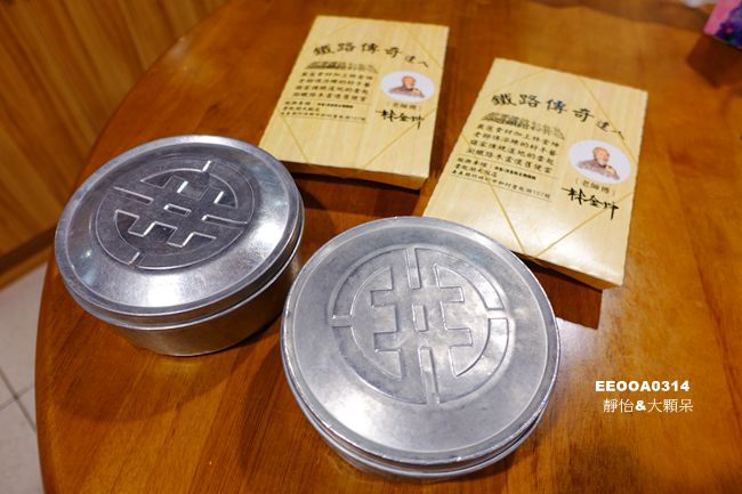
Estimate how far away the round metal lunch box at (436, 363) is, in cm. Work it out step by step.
Endpoints: (280, 346), (560, 346)
Real span ≈ 16.0 cm
Apparent span = 560 - 280 = 280 px
Focal length ≈ 490 px
Distance from the camera = focal length · real span / apparent span = 490 · 16.0 / 280 = 28.0 cm
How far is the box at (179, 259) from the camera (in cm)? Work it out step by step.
Endpoints: (54, 245), (300, 245)
Real span ≈ 16.1 cm
Apparent span = 300 - 54 = 246 px
Distance from the camera = focal length · real span / apparent span = 490 · 16.1 / 246 = 32.1 cm
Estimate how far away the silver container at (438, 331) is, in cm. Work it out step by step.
Endpoints: (280, 347), (560, 347)
Real span ≈ 16.0 cm
Apparent span = 560 - 280 = 280 px
Distance from the camera = focal length · real span / apparent span = 490 · 16.0 / 280 = 28.0 cm
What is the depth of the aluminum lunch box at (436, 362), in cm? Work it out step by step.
Endpoints: (280, 347), (559, 347)
Real span ≈ 15.9 cm
Apparent span = 559 - 280 = 279 px
Distance from the camera = focal length · real span / apparent span = 490 · 15.9 / 279 = 27.9 cm
